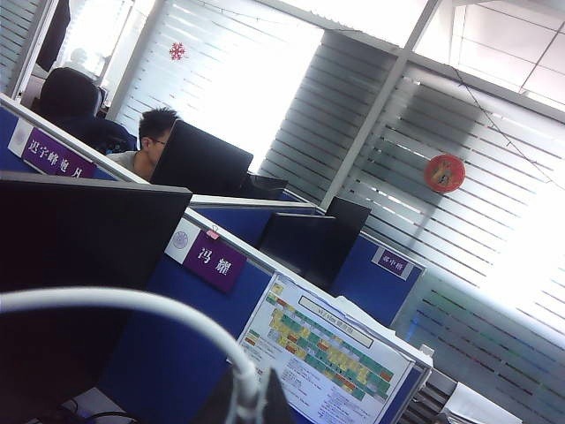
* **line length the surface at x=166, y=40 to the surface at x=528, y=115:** 1.86 m
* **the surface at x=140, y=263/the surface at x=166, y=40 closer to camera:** the surface at x=140, y=263
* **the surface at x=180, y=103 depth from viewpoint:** 2.22 m
